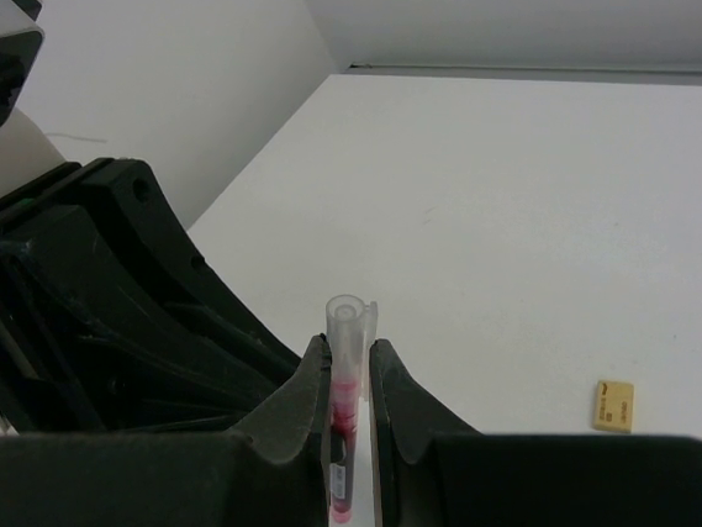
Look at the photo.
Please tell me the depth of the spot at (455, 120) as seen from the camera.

59.0 cm

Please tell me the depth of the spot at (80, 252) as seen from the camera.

13.5 cm

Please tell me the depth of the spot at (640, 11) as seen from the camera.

51.7 cm

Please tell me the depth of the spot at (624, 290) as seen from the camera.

37.0 cm

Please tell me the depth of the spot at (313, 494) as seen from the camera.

7.7 cm

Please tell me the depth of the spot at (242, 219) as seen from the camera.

66.2 cm

